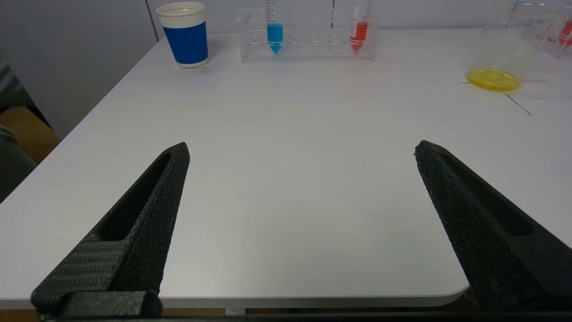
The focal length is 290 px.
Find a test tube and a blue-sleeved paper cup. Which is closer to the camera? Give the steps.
Test tube: at (275, 29), depth: about 50.8 cm
Blue-sleeved paper cup: at (181, 14), depth: about 44.3 cm
Depths: 44.3 < 50.8
Closer to the camera: blue-sleeved paper cup
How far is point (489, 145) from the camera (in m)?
0.329
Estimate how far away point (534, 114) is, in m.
0.374
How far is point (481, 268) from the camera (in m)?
0.079
